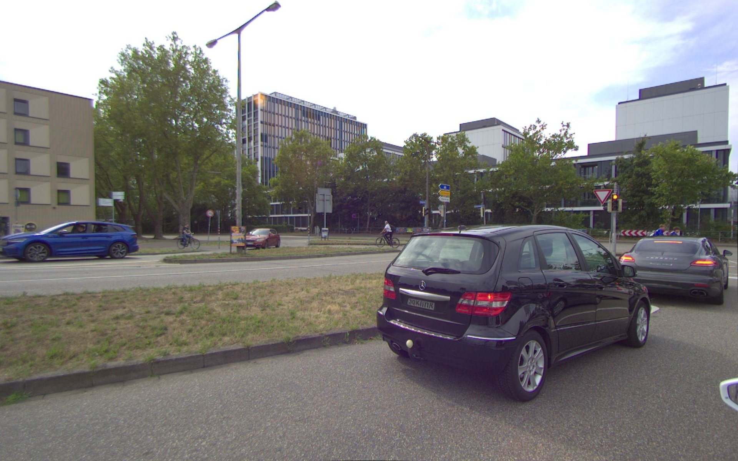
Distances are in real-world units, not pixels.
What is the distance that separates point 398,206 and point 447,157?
11.3m

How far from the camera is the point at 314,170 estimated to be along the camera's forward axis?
64.1 metres

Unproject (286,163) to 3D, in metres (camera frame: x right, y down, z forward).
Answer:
(-14.50, -11.31, 64.07)

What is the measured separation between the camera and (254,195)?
7775 cm

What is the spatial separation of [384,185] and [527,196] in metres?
18.7

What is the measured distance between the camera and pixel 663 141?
34.3 m

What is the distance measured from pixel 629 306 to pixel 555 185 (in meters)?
38.8

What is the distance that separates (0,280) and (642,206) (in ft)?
149

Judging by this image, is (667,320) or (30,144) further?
(30,144)

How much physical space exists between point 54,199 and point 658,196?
5992cm

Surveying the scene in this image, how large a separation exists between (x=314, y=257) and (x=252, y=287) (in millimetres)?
8748

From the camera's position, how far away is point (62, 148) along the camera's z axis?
1546 inches

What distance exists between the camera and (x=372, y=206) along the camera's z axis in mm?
55987

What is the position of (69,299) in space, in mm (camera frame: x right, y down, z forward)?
(-4360, 917, 5462)

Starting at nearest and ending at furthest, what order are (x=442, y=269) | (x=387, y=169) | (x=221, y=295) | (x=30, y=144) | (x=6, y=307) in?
1. (x=442, y=269)
2. (x=6, y=307)
3. (x=221, y=295)
4. (x=30, y=144)
5. (x=387, y=169)

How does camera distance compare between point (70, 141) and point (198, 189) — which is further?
point (198, 189)

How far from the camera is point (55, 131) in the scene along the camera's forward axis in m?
38.8

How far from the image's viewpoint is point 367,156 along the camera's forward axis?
176 feet

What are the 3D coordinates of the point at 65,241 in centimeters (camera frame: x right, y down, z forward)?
(-1221, 31, 1510)

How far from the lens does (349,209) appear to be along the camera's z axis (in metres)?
59.1

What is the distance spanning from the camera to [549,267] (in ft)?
12.8

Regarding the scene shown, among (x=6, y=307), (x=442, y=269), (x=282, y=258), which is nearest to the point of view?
(x=442, y=269)

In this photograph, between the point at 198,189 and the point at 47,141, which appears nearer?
the point at 47,141
